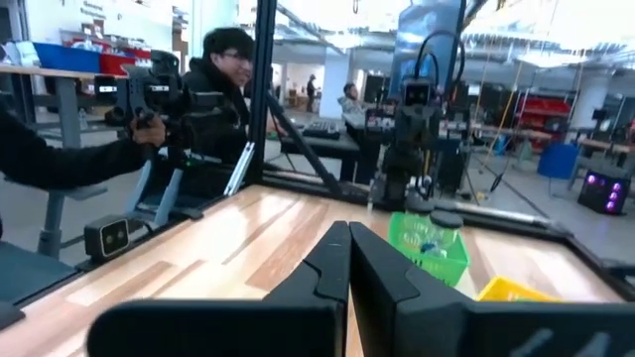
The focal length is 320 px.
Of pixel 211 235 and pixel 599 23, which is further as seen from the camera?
pixel 599 23

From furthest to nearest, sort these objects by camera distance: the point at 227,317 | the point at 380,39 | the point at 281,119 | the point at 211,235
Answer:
1. the point at 380,39
2. the point at 281,119
3. the point at 211,235
4. the point at 227,317

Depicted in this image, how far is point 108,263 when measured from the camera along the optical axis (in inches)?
17.00

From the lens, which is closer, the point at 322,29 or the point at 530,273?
the point at 530,273

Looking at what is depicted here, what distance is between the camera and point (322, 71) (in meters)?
4.197

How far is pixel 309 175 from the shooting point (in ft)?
3.001

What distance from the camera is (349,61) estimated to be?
416.0cm

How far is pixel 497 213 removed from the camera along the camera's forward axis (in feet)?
2.551

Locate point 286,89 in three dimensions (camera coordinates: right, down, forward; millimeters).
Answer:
(-418, -1195, 4295)

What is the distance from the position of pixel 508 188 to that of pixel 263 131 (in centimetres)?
445.2

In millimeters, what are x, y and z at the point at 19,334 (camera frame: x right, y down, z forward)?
(-284, 148, 305)

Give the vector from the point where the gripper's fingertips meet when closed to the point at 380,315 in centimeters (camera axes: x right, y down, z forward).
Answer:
(0.3, 1.0, -4.2)

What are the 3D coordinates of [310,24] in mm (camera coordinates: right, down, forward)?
(-95, -1958, 4052)

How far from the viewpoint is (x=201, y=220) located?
1.941ft

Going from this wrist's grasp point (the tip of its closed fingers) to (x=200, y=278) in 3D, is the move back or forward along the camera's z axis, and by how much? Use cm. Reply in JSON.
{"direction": "forward", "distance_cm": 31.6}

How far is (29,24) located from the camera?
9.625ft

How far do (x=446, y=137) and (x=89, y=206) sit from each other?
8.613ft

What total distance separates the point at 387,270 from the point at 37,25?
4.172 meters

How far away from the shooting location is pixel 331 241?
88 millimetres

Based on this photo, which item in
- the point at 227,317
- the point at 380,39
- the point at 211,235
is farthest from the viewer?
the point at 380,39

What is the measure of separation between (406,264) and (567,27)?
5.481m

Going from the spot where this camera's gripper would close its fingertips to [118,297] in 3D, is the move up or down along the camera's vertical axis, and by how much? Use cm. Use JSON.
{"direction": "down", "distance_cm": 11.8}

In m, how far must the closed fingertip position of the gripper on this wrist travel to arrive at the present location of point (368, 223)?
0.578

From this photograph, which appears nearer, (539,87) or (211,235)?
(211,235)

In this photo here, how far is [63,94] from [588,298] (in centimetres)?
334.9

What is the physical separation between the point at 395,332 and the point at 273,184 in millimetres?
787

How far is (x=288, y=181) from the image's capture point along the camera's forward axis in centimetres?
84.2
